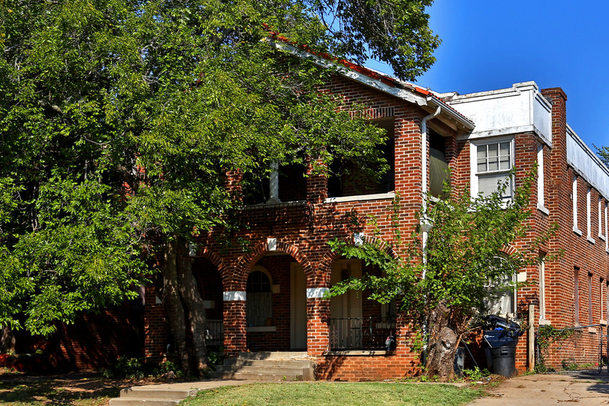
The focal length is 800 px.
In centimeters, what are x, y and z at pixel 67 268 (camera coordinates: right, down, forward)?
(-390, 108, 1332)

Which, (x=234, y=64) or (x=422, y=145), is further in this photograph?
(x=422, y=145)

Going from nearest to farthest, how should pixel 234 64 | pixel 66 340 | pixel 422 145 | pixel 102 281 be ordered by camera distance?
pixel 102 281
pixel 234 64
pixel 422 145
pixel 66 340

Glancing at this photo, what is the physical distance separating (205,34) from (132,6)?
163 centimetres

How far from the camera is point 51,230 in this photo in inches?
538

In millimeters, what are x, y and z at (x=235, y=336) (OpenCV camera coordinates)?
(-1698, 3286, 19766)

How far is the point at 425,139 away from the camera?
61.1 ft

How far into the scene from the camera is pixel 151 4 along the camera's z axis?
15582 millimetres

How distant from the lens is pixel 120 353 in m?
24.1

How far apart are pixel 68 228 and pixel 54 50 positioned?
3115mm

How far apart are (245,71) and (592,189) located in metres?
14.7

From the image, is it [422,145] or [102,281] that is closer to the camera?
[102,281]

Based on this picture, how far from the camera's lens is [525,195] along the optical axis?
16.4 m

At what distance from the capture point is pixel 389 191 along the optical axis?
19946mm

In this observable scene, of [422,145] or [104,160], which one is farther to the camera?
[422,145]

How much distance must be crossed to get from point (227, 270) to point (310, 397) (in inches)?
269

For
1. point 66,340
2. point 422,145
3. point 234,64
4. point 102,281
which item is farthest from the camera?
point 66,340

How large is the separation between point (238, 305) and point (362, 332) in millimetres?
3154

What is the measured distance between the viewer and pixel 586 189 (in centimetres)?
2486

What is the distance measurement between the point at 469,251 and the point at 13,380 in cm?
1111

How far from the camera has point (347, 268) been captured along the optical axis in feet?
70.3

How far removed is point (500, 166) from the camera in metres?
20.4

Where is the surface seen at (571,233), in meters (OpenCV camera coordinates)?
(7.53, 0.85, 22.56)
